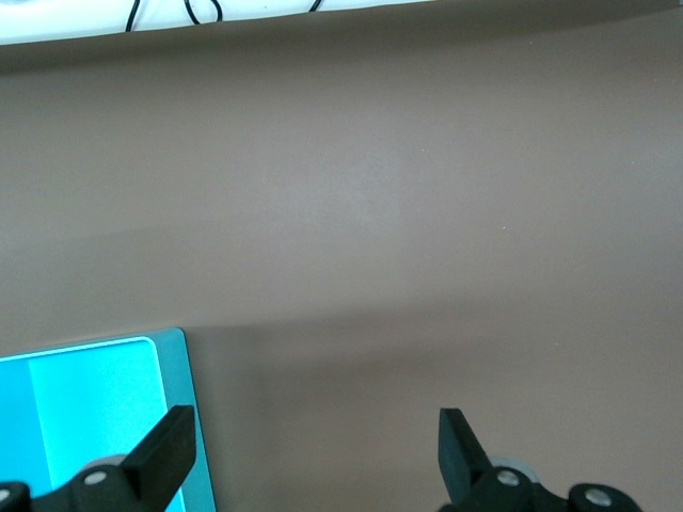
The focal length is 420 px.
Left of the end effector or right of it, where's the turquoise bin at (172, 364)?
Left, I think.
From the tips of the fingers, how far forward along the approach axis is the turquoise bin at (172, 364)?
That'd be 13.0 in.
